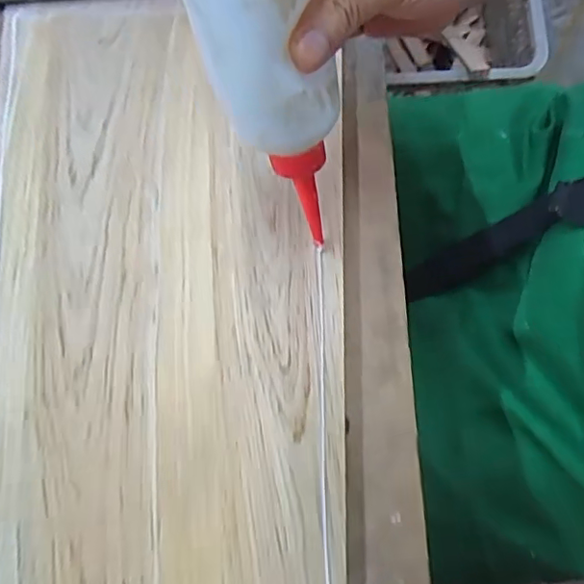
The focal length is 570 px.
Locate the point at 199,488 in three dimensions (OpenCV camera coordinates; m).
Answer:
(-0.046, 0.104, 0.331)

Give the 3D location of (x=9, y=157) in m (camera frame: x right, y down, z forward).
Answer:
(-0.180, -0.091, 0.405)

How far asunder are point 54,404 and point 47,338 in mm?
39

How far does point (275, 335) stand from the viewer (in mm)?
345

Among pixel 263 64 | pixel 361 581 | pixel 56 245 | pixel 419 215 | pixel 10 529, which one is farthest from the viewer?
pixel 419 215

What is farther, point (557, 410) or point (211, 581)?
point (557, 410)

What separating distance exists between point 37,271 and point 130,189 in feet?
0.240

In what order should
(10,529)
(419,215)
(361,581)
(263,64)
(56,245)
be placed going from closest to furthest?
(263,64), (361,581), (10,529), (56,245), (419,215)

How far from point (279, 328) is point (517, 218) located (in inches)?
7.58

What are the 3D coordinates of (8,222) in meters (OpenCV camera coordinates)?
(-0.173, -0.046, 0.392)

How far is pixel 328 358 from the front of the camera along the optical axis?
1.112 feet

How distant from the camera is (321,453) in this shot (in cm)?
32.8

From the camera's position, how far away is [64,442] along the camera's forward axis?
0.349 m

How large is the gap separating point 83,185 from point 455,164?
260mm

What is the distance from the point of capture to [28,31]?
428mm

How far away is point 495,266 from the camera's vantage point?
42.2 centimetres

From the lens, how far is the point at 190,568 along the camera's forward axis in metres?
0.320

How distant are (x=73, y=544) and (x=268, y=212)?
209 mm

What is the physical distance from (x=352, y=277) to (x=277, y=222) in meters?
0.059

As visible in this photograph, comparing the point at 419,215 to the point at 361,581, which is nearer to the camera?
the point at 361,581

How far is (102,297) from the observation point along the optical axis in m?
0.369

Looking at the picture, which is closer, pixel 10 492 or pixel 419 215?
pixel 10 492

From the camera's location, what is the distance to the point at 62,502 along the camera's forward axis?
0.342 metres
